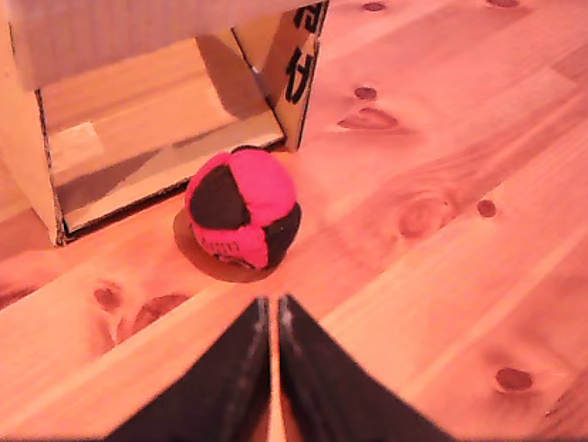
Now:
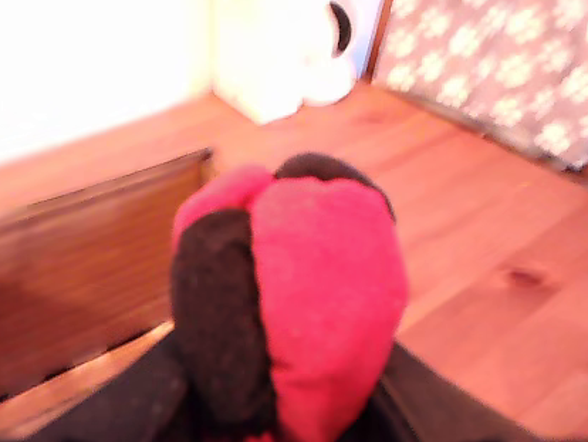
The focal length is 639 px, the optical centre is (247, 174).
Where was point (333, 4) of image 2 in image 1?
out of view
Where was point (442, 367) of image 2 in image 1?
[416, 62]
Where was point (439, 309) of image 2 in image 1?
[417, 19]
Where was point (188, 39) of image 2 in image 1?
out of view
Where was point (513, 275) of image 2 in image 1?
out of view
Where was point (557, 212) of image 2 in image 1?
out of view
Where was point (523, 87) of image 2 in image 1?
out of view
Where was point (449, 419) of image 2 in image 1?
on the gripper
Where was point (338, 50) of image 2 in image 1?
out of view
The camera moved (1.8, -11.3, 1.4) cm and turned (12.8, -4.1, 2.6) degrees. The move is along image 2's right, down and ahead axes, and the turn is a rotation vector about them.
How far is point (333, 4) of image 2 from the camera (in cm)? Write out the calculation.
In image 1: out of view, so can't triangulate
Depth by eye ~ 66.6 cm
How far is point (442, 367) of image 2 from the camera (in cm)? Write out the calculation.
In image 1: (416, 62)
Lens distortion: small
With the camera's turn undone = (416, 62) rotated by (-12.8, 4.1, -2.6) degrees = (461, 196)
Parallax in y = 196 - 367 = -171 px
Pixels from centre = 196 - 174 = 22 px
Depth = (focal length * move down - pixels from centre * move ahead) / parallax = (639 * (-11.3) - 22 * 1.4) / (-171) = (-7220.7 - 30.8) / (-171) = -7251.5 / (-171) = 42.4 cm
